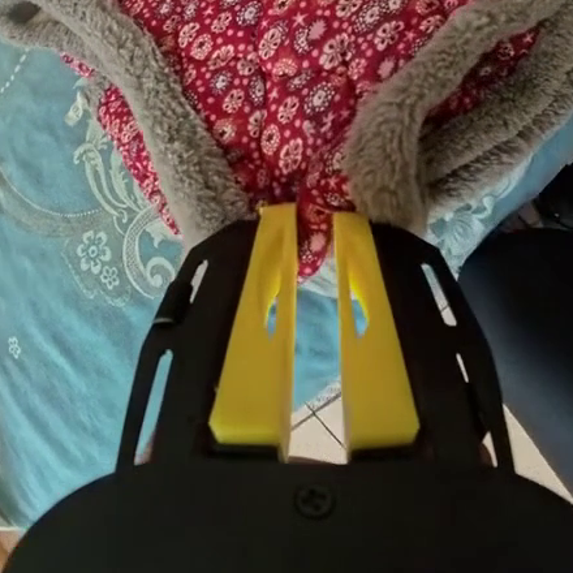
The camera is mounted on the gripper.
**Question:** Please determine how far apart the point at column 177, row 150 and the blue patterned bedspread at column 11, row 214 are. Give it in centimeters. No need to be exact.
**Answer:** Around 27 cm

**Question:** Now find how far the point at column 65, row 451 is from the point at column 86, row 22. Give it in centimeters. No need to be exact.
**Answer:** Around 41 cm

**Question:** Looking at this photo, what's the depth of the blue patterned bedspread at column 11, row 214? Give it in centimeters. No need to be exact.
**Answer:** Around 32 cm

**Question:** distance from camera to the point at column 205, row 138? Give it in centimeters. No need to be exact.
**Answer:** Around 19 cm

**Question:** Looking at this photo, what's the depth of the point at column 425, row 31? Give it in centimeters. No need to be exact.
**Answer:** Around 15 cm

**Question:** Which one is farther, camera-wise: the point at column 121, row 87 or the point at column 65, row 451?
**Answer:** The point at column 65, row 451

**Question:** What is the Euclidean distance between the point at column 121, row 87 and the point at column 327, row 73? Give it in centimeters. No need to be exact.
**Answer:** Around 13 cm

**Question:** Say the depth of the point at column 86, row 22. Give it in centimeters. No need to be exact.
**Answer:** Around 19 cm

